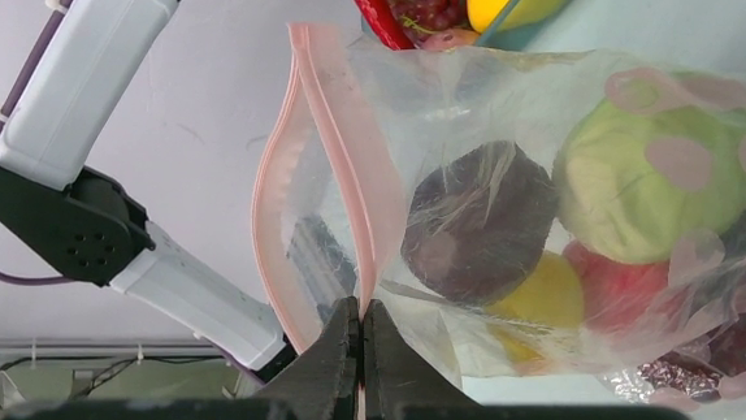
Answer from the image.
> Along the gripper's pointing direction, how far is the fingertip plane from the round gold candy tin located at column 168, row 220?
I can't find the round gold candy tin in this picture.
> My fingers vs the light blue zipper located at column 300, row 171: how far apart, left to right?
I can't find the light blue zipper in this picture.
